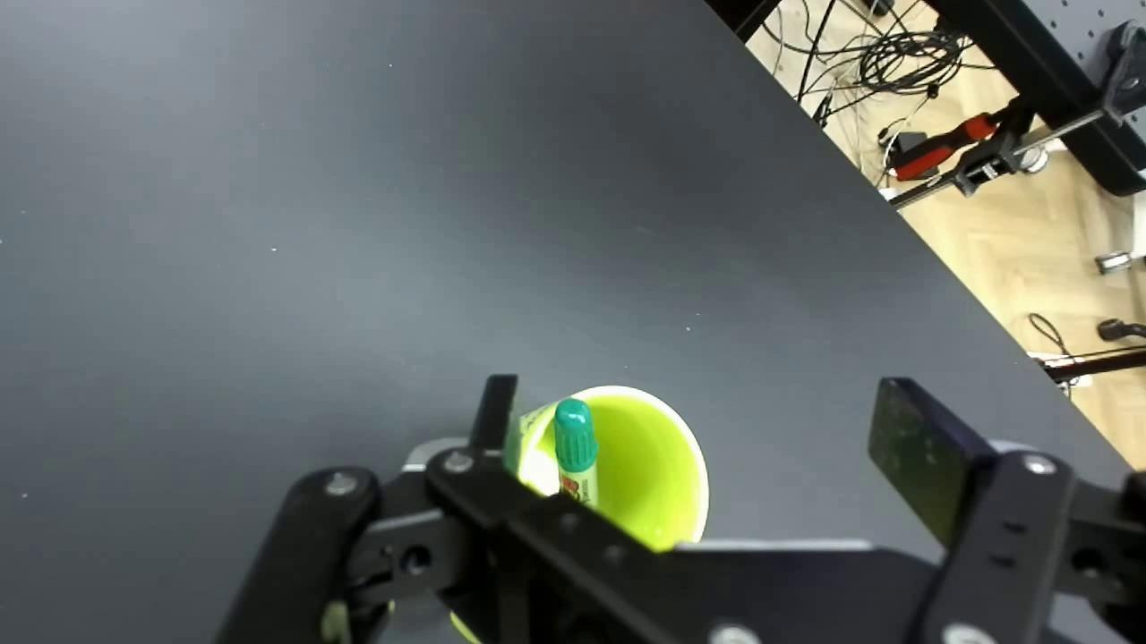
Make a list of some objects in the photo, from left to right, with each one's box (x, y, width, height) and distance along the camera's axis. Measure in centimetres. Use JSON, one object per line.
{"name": "yellow-green cup", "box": [517, 386, 192, 166], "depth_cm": 31.0}
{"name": "green marker", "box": [554, 399, 45, 109], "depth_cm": 25.7}
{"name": "black cable", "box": [825, 31, 139, 87], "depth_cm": 135.9}
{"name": "red and black clamp", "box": [889, 106, 122, 75], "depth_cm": 63.1}

